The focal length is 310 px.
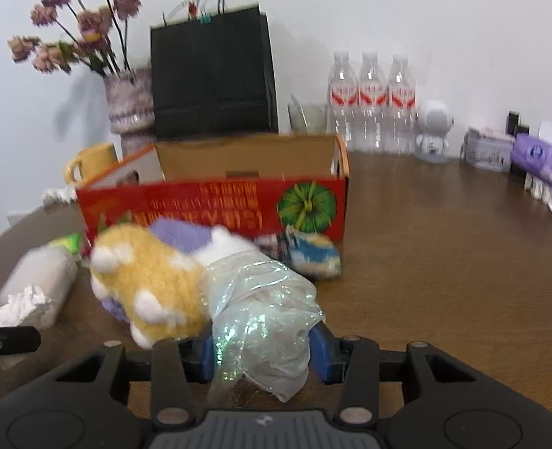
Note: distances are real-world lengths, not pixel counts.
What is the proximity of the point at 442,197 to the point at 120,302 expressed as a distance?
17.45 inches

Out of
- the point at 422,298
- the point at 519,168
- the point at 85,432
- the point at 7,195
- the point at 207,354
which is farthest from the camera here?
the point at 7,195

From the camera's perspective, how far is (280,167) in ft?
1.73

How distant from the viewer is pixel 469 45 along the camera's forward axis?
1.740ft

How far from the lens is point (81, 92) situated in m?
0.74

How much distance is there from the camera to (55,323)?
0.742ft

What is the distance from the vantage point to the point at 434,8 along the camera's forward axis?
51.1cm

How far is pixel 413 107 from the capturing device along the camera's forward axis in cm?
58.7

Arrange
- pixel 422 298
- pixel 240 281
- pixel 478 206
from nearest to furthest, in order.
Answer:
pixel 240 281, pixel 422 298, pixel 478 206

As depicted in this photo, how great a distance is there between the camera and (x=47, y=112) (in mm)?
787

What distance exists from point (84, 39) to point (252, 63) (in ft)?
1.18

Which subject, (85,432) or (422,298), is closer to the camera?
(85,432)

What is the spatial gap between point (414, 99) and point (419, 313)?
526mm

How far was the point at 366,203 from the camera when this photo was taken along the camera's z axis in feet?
1.35

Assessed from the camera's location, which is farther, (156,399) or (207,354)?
(207,354)

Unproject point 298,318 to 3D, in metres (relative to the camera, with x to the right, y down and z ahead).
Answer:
(0.009, 0.038, 0.122)

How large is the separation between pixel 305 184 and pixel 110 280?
19.3cm

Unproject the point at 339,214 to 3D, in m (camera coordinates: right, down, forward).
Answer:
(0.063, -0.010, 0.307)

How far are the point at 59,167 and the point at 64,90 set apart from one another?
10.84 inches

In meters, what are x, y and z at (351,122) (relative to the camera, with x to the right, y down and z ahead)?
(0.163, -0.223, 0.638)

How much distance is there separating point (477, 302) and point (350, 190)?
0.884 ft

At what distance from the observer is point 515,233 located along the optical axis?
32.2 cm

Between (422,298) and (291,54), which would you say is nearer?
(422,298)
